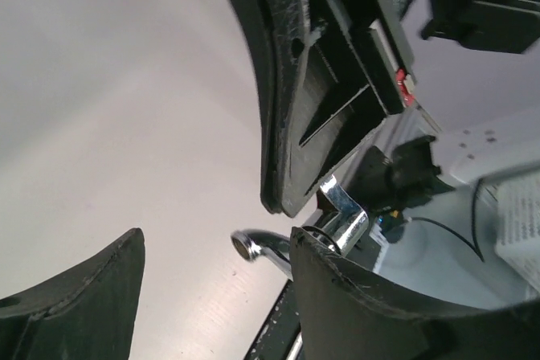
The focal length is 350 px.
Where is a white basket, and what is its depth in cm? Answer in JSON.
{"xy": [528, 193], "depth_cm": 71.9}
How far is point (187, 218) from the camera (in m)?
0.438
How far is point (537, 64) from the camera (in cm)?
59.4
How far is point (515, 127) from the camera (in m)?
0.391
